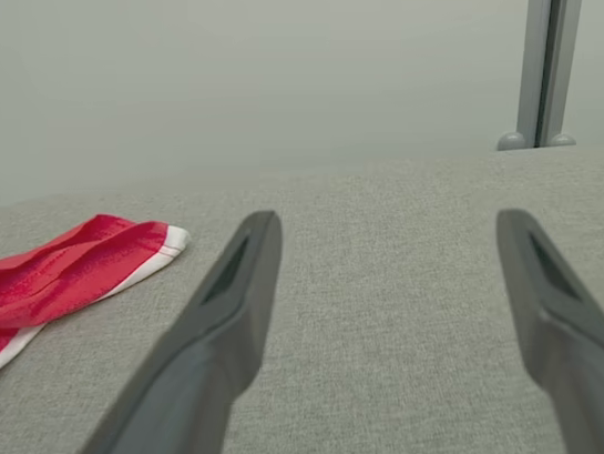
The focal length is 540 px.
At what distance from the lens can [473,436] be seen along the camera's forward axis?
211 mm

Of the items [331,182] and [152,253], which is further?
[331,182]

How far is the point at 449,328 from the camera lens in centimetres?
25.8

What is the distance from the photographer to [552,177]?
375 mm

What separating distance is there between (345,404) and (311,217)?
15.6cm

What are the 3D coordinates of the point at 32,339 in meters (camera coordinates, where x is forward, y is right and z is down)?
(0.304, -0.134, 0.056)

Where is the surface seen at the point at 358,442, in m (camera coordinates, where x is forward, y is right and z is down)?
(0.219, 0.023, 0.085)

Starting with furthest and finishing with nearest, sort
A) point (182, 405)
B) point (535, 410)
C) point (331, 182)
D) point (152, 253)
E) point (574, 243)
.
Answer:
point (331, 182), point (152, 253), point (574, 243), point (535, 410), point (182, 405)

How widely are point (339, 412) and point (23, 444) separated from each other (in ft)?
0.428

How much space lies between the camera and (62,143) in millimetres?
793

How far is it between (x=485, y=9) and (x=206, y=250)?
50.5 cm

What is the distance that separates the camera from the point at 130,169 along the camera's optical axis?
808 mm

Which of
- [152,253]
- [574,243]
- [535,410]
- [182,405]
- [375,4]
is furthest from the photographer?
[375,4]

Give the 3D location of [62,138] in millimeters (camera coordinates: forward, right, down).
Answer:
(788, -317, -121)

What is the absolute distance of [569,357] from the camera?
0.072 m

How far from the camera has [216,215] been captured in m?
0.387

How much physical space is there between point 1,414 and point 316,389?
0.454 feet

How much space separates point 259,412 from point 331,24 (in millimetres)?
550

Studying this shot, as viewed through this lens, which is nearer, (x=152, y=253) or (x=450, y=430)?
(x=450, y=430)

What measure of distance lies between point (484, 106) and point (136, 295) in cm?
56.3

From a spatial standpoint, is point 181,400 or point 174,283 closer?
point 181,400

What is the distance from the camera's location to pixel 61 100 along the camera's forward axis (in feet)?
2.486

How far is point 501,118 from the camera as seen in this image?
72.7cm
